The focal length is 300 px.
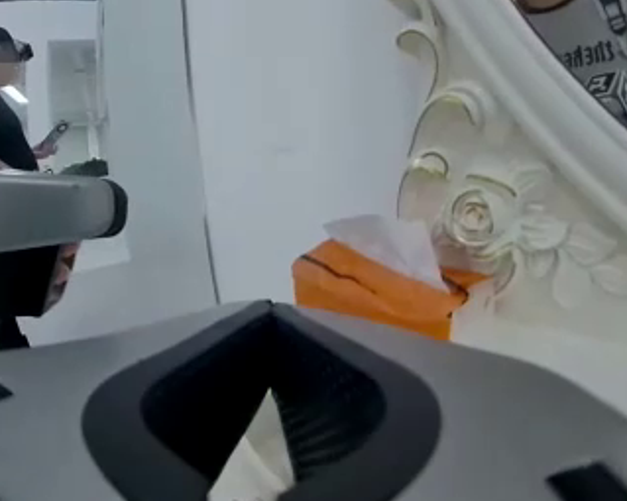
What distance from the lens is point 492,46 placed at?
16.2 centimetres

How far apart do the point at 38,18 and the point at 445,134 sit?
3.63 m

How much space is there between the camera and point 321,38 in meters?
0.32

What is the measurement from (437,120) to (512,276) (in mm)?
140

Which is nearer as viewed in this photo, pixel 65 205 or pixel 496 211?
pixel 65 205

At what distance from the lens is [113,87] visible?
610 mm

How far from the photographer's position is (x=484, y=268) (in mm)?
244

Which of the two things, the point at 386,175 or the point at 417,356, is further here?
the point at 386,175

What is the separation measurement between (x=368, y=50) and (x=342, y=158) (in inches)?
5.42

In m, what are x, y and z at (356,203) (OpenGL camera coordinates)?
(0.055, 0.058, -0.375)

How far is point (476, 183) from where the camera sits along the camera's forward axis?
223mm

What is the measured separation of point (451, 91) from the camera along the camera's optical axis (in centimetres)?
20.7

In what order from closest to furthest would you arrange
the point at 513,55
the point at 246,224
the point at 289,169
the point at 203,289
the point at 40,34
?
the point at 513,55 → the point at 289,169 → the point at 246,224 → the point at 203,289 → the point at 40,34

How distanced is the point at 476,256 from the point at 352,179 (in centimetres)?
17.9

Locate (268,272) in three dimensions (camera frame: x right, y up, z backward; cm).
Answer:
(-9.3, -4.6, -63.0)

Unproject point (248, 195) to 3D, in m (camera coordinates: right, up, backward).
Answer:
(-0.134, 0.110, -0.600)

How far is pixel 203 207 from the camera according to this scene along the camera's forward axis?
85.0 centimetres

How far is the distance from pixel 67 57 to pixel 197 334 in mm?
3380

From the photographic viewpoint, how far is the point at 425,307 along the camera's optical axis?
8.40 inches

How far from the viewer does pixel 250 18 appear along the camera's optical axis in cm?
40.8

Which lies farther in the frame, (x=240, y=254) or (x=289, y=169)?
(x=240, y=254)

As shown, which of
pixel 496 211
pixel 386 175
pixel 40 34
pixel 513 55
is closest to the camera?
pixel 513 55

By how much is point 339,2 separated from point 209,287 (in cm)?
87.3
